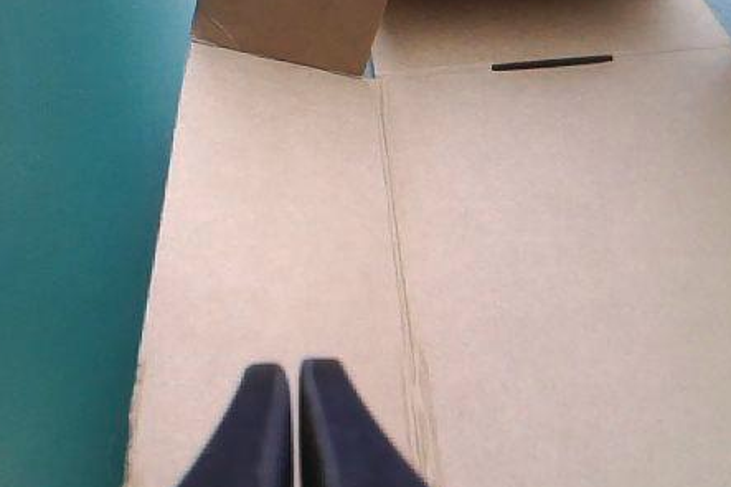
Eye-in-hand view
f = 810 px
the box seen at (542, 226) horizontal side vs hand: right
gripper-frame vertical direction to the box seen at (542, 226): down
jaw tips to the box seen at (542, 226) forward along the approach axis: 0.22 metres
